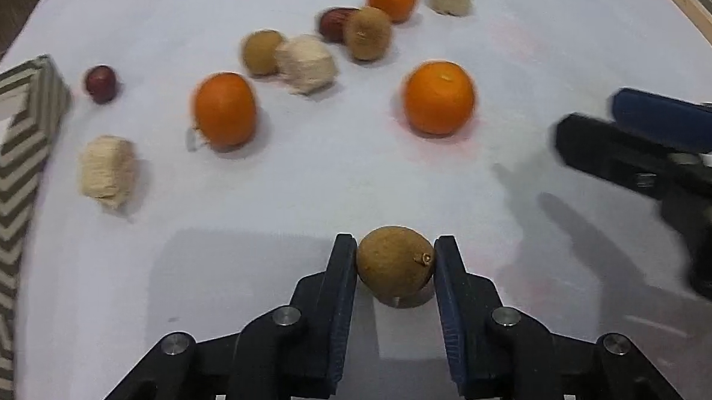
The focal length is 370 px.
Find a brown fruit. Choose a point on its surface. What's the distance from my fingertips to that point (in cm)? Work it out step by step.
Where the fingertips would meet: at (392, 256), depth ~ 13.1 cm
Brown fruit: at (369, 27), depth ~ 18.2 cm
Forward = object depth - fingertip depth = 18.2 - 13.1 = 5.1 cm
Right of the fingertips ~ -1.2 cm
Down from the fingertips ~ -10.3 cm
Total distance = sqrt(forward**2 + right**2 + down**2) = sqrt(5.1**2 + (-1.2)**2 + (-10.3)**2) = 11.6 cm
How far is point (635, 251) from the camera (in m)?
0.141
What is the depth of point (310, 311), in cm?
8.2
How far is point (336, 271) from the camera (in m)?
0.097
